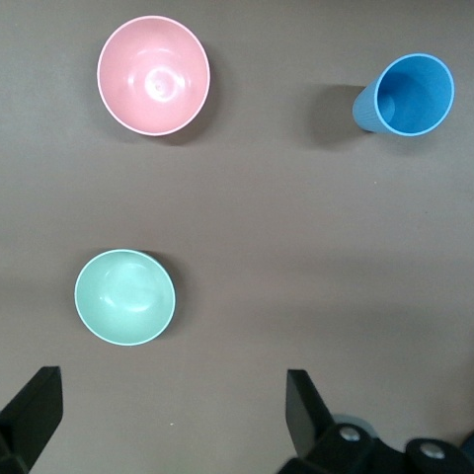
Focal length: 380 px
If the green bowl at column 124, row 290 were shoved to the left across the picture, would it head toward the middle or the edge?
the edge
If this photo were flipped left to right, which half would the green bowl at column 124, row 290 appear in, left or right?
right
